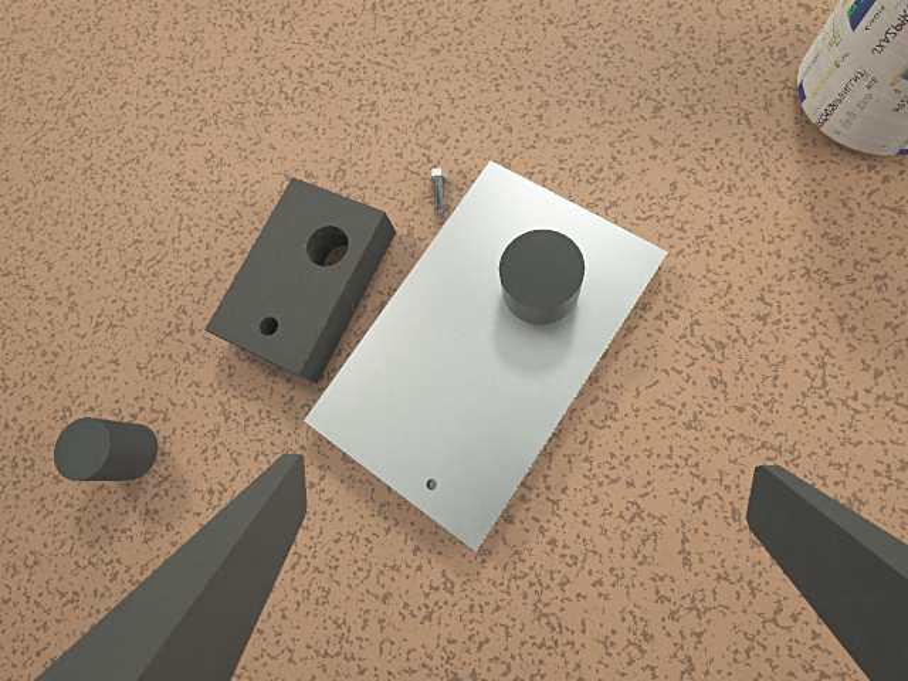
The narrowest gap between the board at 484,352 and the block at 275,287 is 1 centimeter.
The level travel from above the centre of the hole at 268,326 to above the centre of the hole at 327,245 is 5 centimeters.
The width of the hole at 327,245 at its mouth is 2 centimeters.
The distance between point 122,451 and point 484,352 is 17 centimeters.
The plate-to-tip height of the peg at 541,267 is 2 centimeters.
